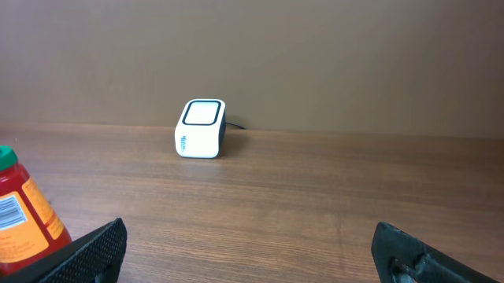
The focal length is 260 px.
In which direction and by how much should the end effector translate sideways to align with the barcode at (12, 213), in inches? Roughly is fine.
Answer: It's 9in left.
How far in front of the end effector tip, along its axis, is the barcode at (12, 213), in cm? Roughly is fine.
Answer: That'd be 11cm.
